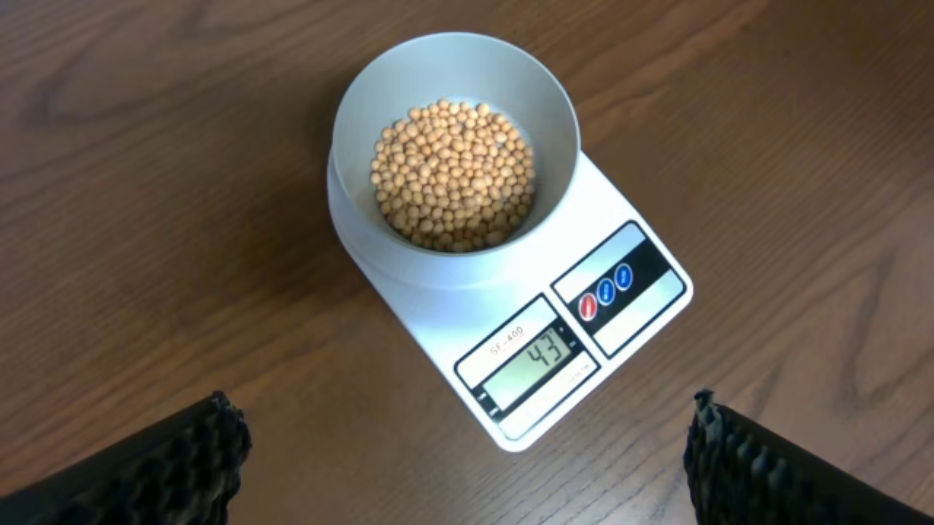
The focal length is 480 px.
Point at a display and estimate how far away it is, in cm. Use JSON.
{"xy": [546, 350], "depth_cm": 27.1}
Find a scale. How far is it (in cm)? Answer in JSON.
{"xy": [530, 315], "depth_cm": 27.3}
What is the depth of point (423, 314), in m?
0.27
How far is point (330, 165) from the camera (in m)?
0.23
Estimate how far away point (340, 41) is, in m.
0.34
